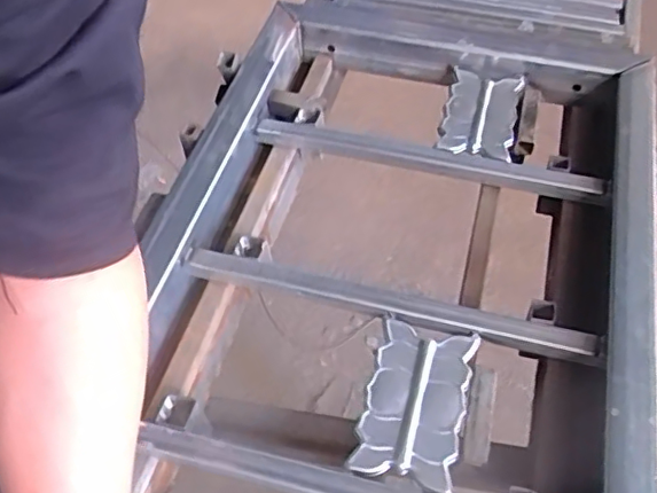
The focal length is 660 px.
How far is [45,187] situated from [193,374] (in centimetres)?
31.1

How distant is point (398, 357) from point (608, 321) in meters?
0.184

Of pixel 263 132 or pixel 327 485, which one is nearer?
pixel 327 485

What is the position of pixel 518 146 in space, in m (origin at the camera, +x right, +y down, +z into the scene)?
(0.204, -0.108, 0.702)

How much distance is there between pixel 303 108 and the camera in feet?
2.427

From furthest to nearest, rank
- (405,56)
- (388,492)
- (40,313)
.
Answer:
(405,56) → (388,492) → (40,313)

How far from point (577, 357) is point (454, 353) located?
10.8 cm

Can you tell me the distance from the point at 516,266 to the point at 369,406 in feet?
4.300

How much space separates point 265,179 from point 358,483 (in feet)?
1.137

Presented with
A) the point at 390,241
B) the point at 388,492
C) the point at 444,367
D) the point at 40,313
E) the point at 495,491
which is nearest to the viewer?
the point at 40,313

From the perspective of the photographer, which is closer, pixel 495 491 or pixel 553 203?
pixel 495 491

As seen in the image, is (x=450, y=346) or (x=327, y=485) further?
(x=450, y=346)

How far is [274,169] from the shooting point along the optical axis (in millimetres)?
713

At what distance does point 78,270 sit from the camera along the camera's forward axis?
0.353 metres

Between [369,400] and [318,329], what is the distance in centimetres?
106.1

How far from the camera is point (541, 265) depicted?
164.7 cm

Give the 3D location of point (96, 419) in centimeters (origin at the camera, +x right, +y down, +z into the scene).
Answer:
(-12.6, 9.4, 36.4)

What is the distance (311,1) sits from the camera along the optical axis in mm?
890

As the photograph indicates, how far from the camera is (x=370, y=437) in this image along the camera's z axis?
50.1 centimetres

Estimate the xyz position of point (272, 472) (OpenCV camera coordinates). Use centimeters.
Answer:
(-4.1, 16.6, 48.4)

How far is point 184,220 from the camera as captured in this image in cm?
61.5

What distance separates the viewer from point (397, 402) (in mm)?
519

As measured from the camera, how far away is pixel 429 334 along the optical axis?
56.0cm
